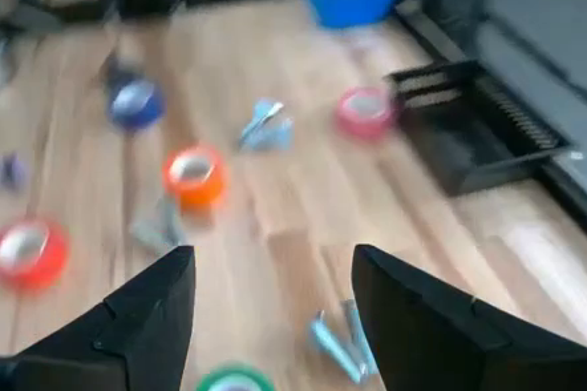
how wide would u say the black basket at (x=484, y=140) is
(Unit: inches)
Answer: approx. 4.6 inches
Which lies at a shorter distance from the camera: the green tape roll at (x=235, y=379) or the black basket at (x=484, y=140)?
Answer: the green tape roll
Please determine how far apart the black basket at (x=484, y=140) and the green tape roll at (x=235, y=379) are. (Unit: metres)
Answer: approx. 0.367 metres
